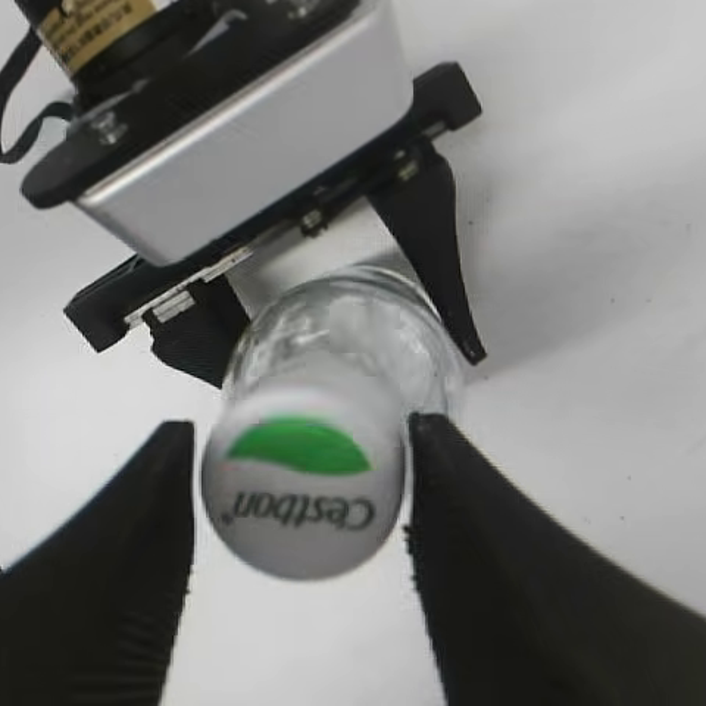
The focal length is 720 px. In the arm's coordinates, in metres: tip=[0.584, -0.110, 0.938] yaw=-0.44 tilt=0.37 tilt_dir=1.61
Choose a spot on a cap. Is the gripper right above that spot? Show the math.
Cap: pixel (303, 493)
Spot straight below the gripper: (302, 477)
Error right in the image ≈ 0.002 m
Error up in the image ≈ 0.002 m
Image right, in the arm's axes = (cos(yaw), sin(yaw)) = (cos(-0.44), sin(-0.44)) = (0.905, -0.426)
Image up, in the arm's axes = (-sin(yaw), cos(yaw)) = (0.426, 0.905)
Move = error right × image right + error up × image up = 0.002 × (0.905, -0.426) + 0.002 × (0.426, 0.905) = (0.003, 0.001) m
New position = tip + move = (0.584, -0.110) + (0.003, 0.001) = (0.587, -0.109) m
Distance to move = √(0.003² + 0.001²) = 0.003 m
Lined up (within 0.02 m)? 0.003 < 0.02, so yes
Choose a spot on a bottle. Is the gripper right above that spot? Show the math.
Bottle: pixel (343, 339)
Spot straight below the gripper: (302, 477)
Error right in the image ≈ 0.003 m
Error up in the image ≈ 0.019 m
Image right, in the arm's axes = (cos(yaw), sin(yaw)) = (cos(-0.44), sin(-0.44)) = (0.905, -0.426)
Image up, in the arm's axes = (-sin(yaw), cos(yaw)) = (0.426, 0.905)
Move = error right × image right + error up × image up = 0.003 × (0.905, -0.426) + 0.019 × (0.426, 0.905) = (0.011, 0.016) m
New position = tip + move = (0.584, -0.110) + (0.011, 0.016) = (0.595, -0.094) m
Distance to move = √(0.011² + 0.016²) = 0.019 m
Lined up (within 0.02 m)? 0.019 < 0.02, so yes
